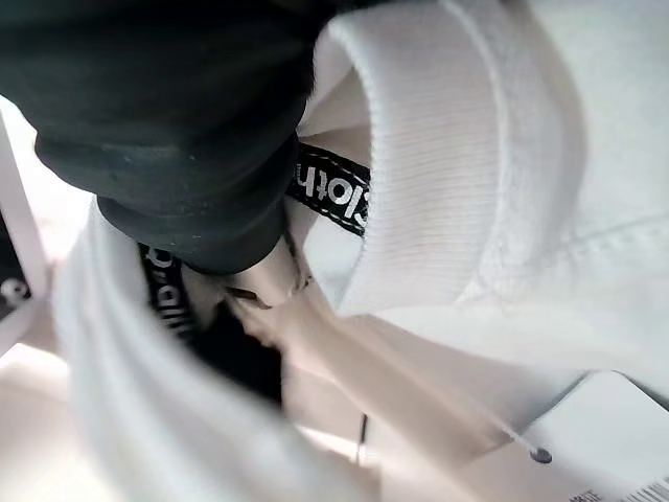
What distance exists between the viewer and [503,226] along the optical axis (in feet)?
0.218

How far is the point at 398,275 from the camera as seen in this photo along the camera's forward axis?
0.075m

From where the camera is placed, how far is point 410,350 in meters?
0.142

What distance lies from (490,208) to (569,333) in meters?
0.044

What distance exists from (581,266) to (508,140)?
3.2cm

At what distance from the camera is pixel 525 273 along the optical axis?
72 millimetres

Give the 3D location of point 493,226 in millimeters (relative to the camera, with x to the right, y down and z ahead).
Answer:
(35, -8, 67)

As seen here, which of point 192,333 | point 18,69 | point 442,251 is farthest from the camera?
point 192,333

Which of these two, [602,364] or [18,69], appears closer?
[18,69]

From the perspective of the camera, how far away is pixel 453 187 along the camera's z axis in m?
0.064

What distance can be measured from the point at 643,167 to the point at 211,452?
0.356 feet

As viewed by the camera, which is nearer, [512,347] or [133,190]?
[133,190]

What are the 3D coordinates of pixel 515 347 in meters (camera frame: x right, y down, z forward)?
(0.055, 0.023, 0.092)

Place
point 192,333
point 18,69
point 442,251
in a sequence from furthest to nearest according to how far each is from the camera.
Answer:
point 192,333
point 442,251
point 18,69

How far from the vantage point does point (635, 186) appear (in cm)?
6.1

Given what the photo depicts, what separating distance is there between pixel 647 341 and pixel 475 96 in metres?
0.072

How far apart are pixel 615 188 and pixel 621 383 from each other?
7.4 cm

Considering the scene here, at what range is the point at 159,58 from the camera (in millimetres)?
43

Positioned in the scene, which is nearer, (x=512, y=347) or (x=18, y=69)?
(x=18, y=69)

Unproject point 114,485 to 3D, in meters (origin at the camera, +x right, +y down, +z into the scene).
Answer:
(-0.055, 0.058, 0.086)

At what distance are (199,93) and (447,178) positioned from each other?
0.046 meters

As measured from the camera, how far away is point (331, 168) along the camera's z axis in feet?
0.293

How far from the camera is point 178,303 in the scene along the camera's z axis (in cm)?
9.4
